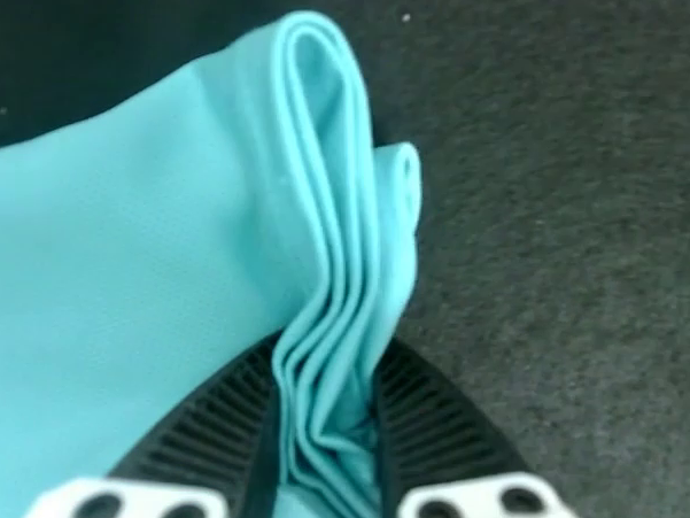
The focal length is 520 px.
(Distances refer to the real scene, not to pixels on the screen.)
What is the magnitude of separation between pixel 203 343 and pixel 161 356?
12 mm

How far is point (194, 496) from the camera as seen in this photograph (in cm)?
8.1

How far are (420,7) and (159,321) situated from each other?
97 millimetres

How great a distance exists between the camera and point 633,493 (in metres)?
0.134

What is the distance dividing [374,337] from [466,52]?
0.068 metres

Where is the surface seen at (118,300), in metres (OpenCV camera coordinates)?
(-0.056, 0.010, 0.129)

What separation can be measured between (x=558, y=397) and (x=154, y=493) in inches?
3.81

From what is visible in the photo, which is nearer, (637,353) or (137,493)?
(137,493)

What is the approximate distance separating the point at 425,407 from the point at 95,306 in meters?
0.084

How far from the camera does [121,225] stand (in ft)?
0.416

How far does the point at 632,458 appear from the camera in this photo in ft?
0.435

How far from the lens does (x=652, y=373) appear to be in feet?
0.420

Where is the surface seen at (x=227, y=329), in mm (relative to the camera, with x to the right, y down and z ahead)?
(-29, 17, 129)

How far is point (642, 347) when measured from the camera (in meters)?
0.127

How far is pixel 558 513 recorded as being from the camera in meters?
0.077

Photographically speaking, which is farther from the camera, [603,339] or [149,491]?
[603,339]

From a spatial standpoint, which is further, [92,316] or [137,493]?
[92,316]

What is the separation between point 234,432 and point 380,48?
0.088 metres

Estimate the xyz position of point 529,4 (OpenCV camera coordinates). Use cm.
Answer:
(4.1, -5.6, 11.6)

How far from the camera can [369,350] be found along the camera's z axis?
11.9 centimetres

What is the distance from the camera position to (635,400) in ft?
0.426
